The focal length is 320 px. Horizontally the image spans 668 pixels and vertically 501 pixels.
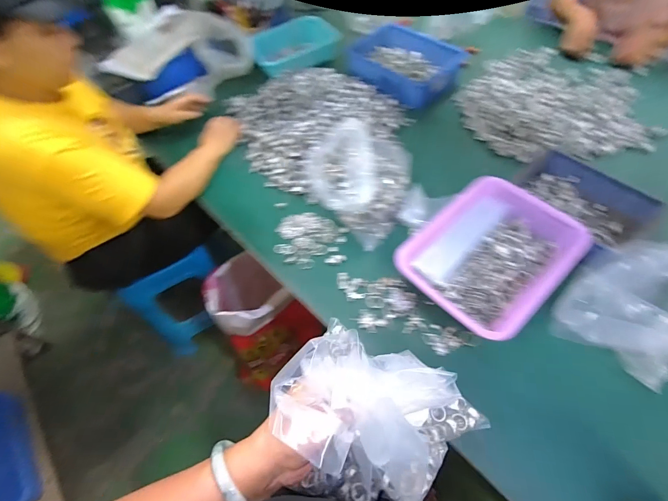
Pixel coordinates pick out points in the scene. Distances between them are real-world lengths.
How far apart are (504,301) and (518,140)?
42.0 cm

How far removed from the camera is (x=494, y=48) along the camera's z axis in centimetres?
99.2

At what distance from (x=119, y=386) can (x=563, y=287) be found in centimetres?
155.1

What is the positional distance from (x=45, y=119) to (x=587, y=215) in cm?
111.1

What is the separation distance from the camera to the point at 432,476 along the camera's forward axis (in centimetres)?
35.9

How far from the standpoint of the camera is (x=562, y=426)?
20.85 inches

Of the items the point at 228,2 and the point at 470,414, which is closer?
the point at 470,414

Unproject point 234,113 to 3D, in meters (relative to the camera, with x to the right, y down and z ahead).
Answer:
(-0.291, -0.403, 0.959)

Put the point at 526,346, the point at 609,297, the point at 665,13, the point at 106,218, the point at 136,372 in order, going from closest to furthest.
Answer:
the point at 609,297
the point at 526,346
the point at 106,218
the point at 665,13
the point at 136,372

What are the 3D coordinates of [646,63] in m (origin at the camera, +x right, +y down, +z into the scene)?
(0.871, -0.521, 0.897)

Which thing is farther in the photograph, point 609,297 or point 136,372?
point 136,372

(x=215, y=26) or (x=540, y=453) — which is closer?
(x=540, y=453)

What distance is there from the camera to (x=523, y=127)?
0.797 metres

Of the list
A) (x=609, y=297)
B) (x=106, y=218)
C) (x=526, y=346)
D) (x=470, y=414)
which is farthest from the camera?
(x=106, y=218)

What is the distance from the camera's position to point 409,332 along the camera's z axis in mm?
587

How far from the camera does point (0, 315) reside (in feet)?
4.194

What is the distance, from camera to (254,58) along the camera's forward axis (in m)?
1.019

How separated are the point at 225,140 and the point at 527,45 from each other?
92.7 cm

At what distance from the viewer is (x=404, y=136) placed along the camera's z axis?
2.815 feet

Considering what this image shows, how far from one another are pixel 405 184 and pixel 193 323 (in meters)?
1.008

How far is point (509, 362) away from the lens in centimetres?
63.2

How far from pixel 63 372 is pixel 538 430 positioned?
1.717m

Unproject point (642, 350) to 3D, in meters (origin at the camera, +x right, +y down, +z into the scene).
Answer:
(0.497, 0.160, 0.511)
